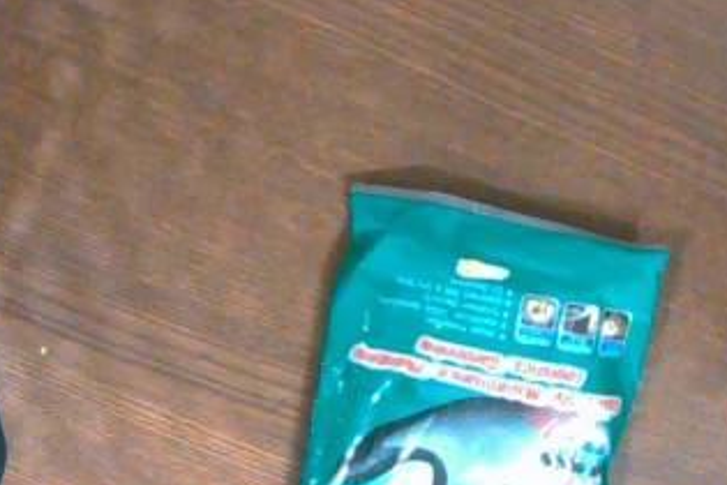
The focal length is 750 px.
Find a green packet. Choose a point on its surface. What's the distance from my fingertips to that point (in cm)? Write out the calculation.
Where the fingertips would meet: pixel (369, 416), depth ≈ 9.5 cm
Green packet: pixel (495, 303), depth ≈ 31.3 cm
Ahead = object depth - fingertip depth = 31.3 - 9.5 = 21.8 cm
Right of the fingertips ≈ 5.0 cm
Down from the fingertips ≈ 3.0 cm
Distance = √(ahead² + right² + down²) = √(21.8² + 5.0² + 3.0²) = 22.6 cm
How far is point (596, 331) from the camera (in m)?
0.313
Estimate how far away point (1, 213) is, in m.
0.329
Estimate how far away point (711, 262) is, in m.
0.343
